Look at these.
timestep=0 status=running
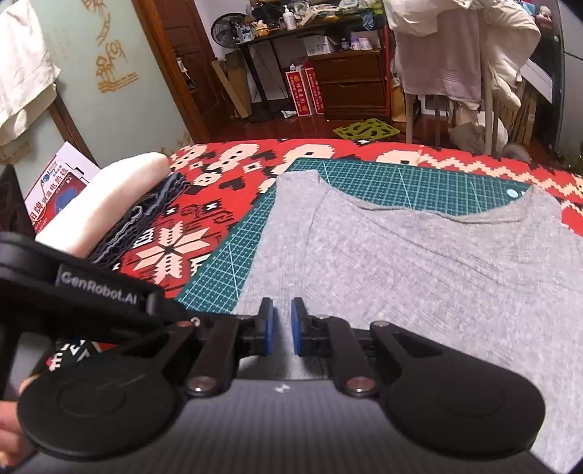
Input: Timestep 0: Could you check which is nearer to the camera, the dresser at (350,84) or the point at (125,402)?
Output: the point at (125,402)
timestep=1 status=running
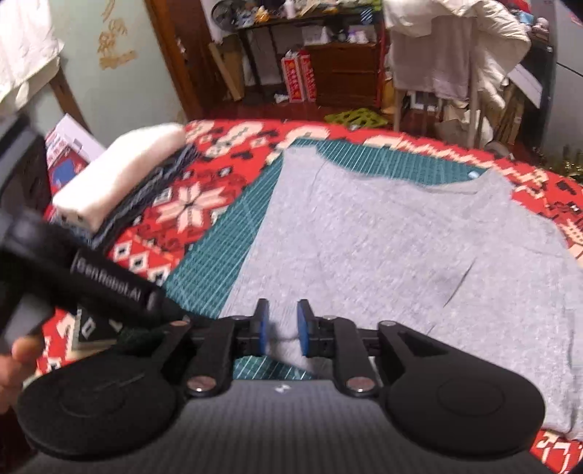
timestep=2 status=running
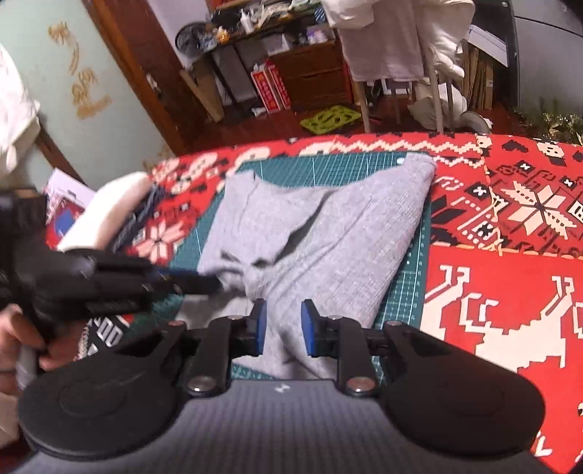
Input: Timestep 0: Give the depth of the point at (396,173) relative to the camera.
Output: 26.6cm
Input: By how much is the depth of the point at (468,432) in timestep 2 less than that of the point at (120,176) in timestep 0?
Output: 28.0cm
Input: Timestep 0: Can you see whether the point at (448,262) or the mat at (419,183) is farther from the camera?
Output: the mat at (419,183)
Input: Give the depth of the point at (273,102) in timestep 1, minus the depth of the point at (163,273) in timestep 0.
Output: 186.5cm
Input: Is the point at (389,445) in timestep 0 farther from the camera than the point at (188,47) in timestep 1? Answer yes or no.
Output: no
